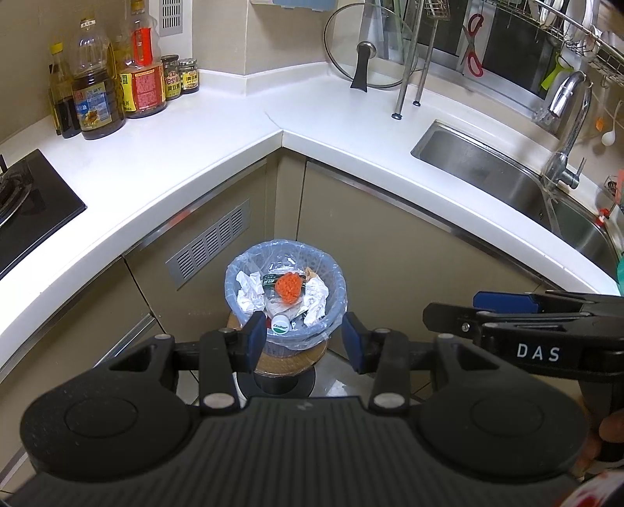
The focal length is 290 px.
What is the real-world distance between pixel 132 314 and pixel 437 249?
0.575 m

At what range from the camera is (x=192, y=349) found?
9.0 cm

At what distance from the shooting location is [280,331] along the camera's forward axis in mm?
517

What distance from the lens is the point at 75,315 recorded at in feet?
1.004

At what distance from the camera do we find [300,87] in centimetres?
77.8

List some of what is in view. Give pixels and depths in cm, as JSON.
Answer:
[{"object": "bin", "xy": [287, 295], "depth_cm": 55.0}]

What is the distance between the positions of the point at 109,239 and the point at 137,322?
19.4 centimetres

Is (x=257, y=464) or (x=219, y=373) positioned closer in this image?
(x=257, y=464)

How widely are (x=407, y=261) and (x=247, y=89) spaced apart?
57.3 centimetres

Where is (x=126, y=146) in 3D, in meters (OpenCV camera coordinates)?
(-0.349, -0.199, 0.470)

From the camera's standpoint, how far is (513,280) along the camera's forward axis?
1.549 feet

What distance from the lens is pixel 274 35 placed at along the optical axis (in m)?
0.638

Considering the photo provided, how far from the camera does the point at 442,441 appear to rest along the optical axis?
4.4 centimetres

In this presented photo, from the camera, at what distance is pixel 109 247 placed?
313 mm

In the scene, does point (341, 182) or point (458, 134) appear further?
point (458, 134)

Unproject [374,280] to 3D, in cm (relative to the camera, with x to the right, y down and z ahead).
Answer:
(16.7, 7.6, 68.0)

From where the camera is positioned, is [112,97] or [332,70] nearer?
[112,97]

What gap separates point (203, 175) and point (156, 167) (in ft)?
0.297
